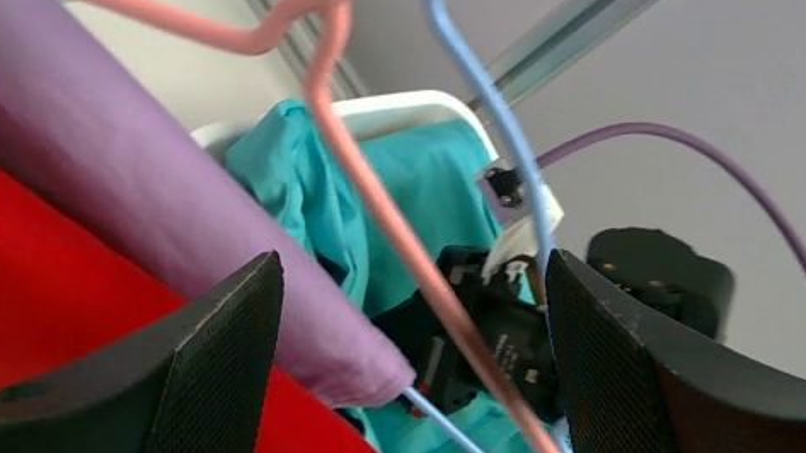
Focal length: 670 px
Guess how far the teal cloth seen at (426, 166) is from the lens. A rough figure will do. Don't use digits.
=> Forty-eight centimetres
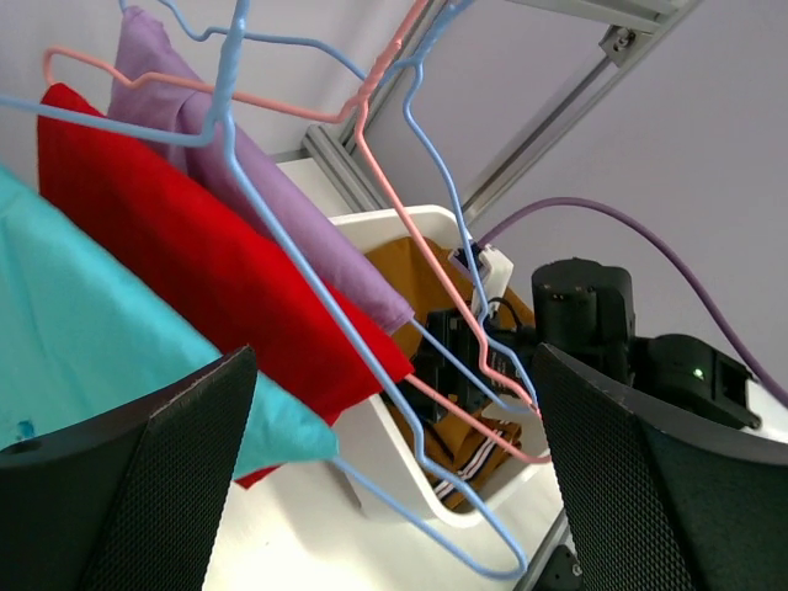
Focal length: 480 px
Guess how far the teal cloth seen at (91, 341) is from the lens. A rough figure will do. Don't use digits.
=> Twenty-five centimetres
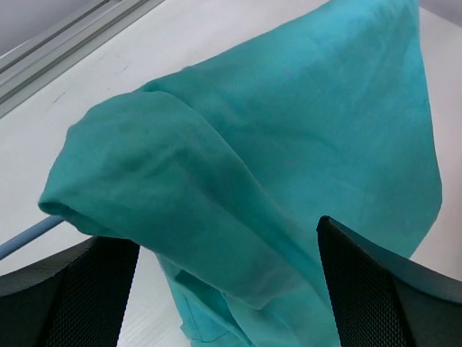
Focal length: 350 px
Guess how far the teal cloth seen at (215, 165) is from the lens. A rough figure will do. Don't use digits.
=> Thirteen centimetres
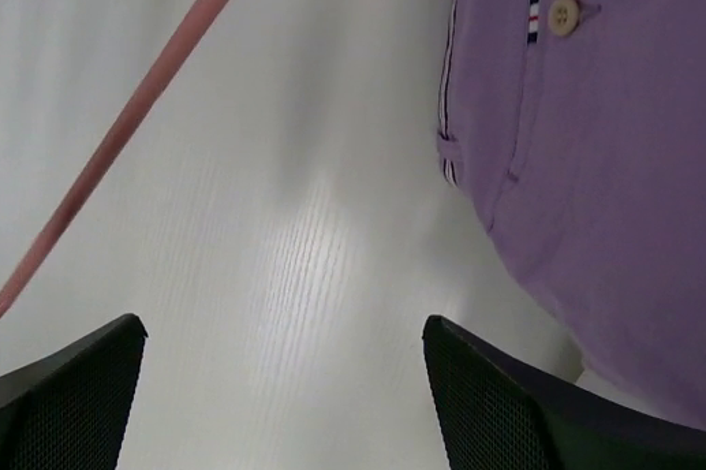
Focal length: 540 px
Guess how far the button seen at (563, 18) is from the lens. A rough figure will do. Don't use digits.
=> Twenty-one centimetres
